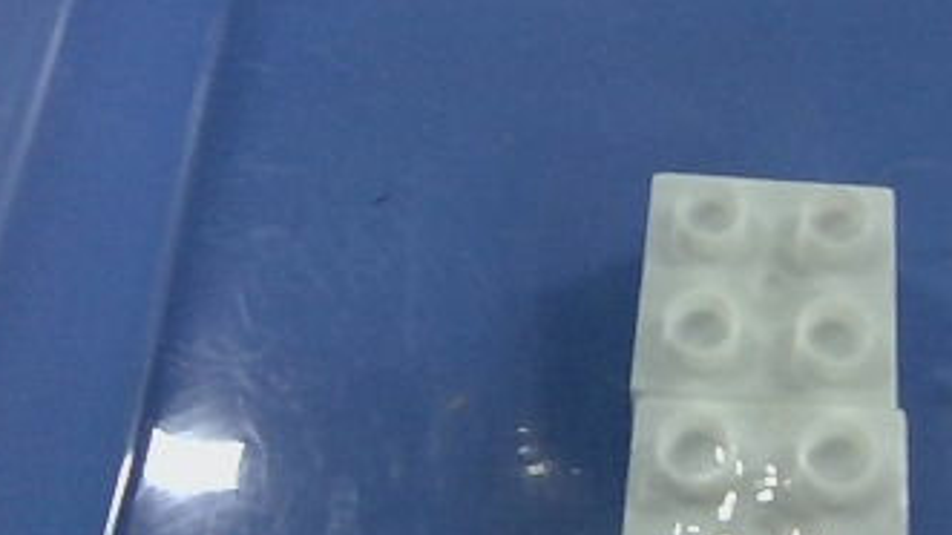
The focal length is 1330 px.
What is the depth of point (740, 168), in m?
0.199
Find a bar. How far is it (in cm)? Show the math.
Location: (769, 430)
Opposite edges: (631, 442), (907, 461)
Apparent size = √((907 - 631)² + (461 - 442)²) = 277 px
True size ≈ 3.1 cm
Depth = focal length × true size / apparent size = 1330 × 3.1 / 277 = 14.9 cm
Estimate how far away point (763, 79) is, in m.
0.207
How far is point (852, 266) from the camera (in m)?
0.166
